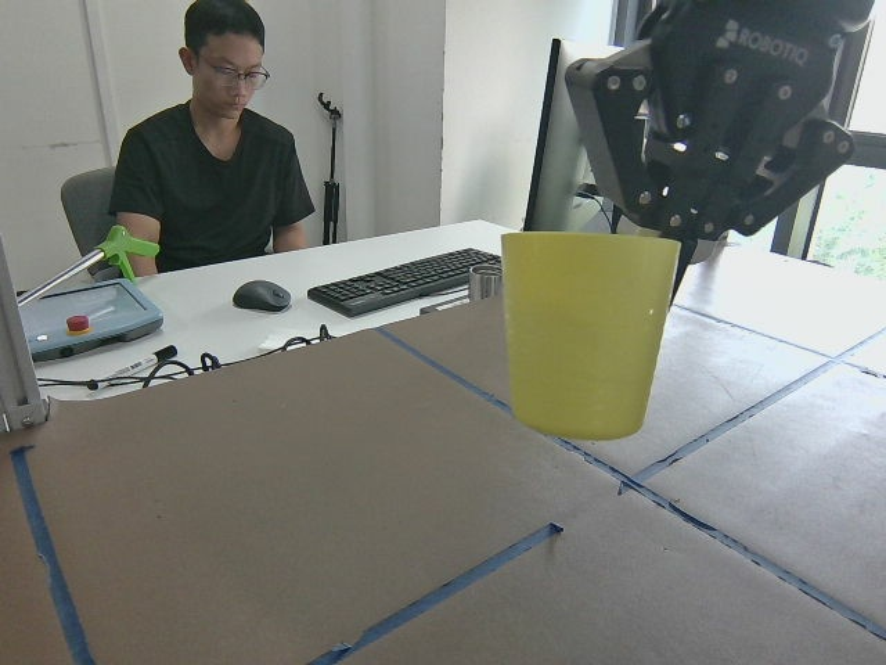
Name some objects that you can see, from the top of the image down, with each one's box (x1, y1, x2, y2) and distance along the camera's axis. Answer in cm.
1. computer monitor: [523, 39, 619, 233], 101.6 cm
2. gray office chair: [61, 166, 120, 281], 158.7 cm
3. green plastic clamp: [97, 224, 159, 281], 117.1 cm
4. black keyboard: [307, 248, 501, 317], 118.6 cm
5. metal cylinder: [468, 265, 503, 302], 97.6 cm
6. black computer mouse: [233, 280, 291, 312], 113.7 cm
7. white marker pen: [90, 345, 177, 389], 94.7 cm

